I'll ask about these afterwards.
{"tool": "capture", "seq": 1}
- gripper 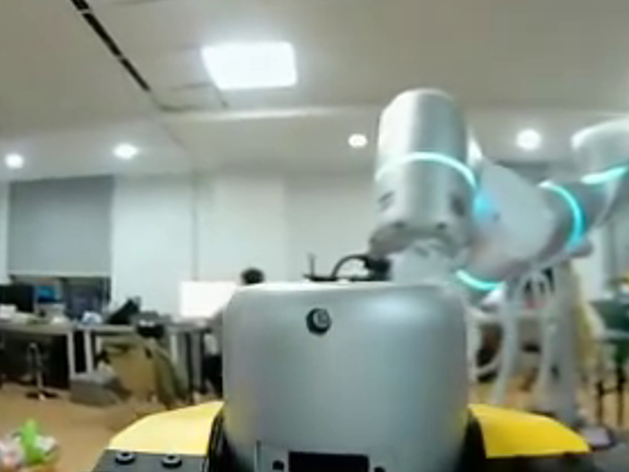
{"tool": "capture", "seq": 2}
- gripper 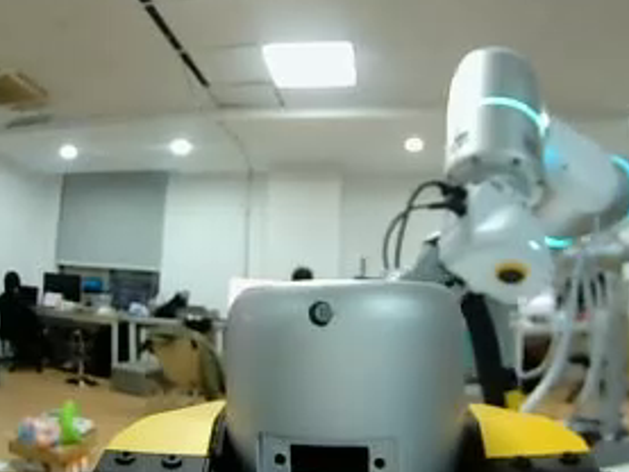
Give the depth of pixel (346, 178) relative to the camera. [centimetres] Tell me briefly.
Depth: 513 cm.

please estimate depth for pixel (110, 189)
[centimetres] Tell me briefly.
Looks like 527 cm.

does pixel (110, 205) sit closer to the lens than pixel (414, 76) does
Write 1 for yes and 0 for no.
0

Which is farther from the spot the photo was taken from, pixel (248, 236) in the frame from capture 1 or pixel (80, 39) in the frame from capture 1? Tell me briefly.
I'd go with pixel (248, 236) in the frame from capture 1.

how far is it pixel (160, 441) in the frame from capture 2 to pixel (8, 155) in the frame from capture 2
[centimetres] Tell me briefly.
Around 595 cm.

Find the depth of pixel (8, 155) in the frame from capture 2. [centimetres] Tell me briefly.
Somewhere near 475 cm.

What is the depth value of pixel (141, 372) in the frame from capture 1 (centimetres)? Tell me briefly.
Looks like 336 cm.

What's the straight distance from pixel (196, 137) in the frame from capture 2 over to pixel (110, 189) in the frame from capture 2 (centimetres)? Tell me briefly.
Roughly 149 cm.

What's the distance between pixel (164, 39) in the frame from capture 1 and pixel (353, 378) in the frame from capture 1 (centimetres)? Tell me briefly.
roughly 314 cm

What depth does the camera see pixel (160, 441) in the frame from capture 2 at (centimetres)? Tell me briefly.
It's about 9 cm away.

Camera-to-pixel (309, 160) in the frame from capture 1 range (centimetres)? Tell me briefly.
I'd estimate 512 cm.

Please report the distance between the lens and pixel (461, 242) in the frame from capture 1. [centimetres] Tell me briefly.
The depth is 41 cm.

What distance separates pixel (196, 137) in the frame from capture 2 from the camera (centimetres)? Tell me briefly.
About 456 cm from the camera.

